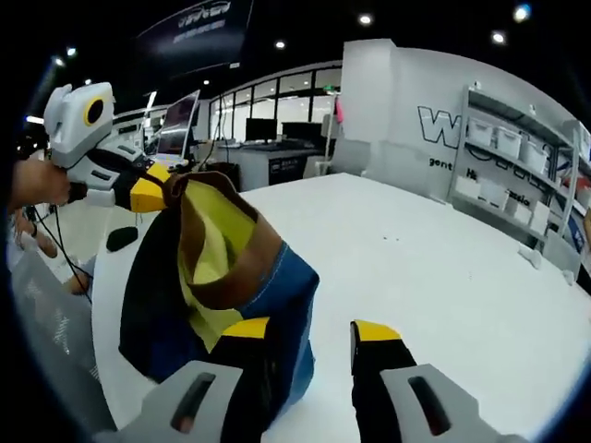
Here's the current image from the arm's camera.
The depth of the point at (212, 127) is 211.5 inches.
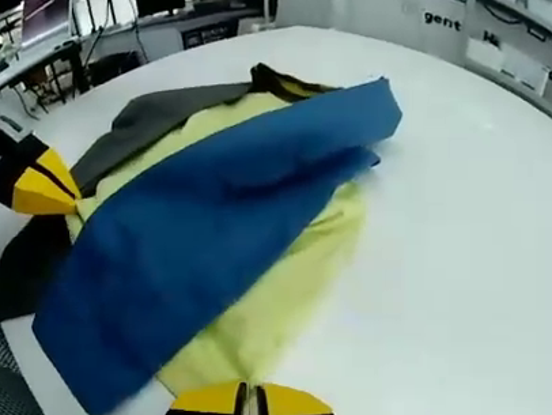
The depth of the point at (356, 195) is 8.0 inches.
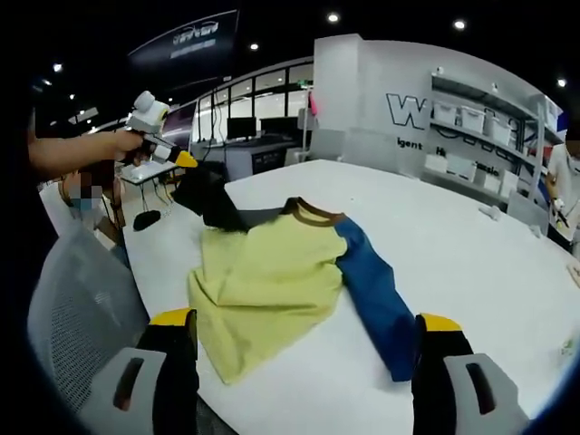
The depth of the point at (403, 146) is 85.8 inches.
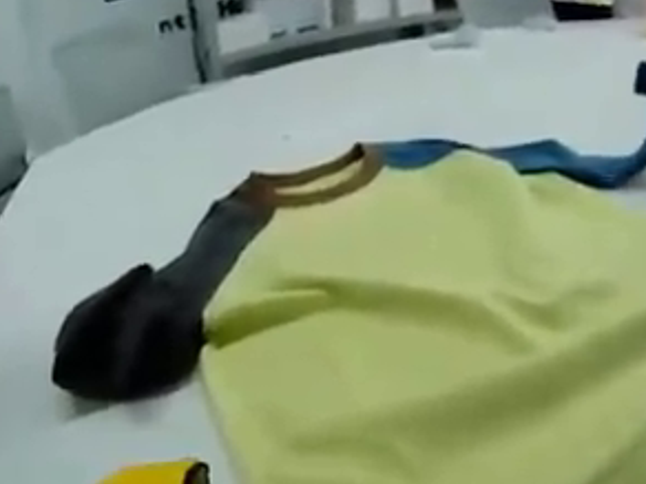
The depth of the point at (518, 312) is 9.8 inches.
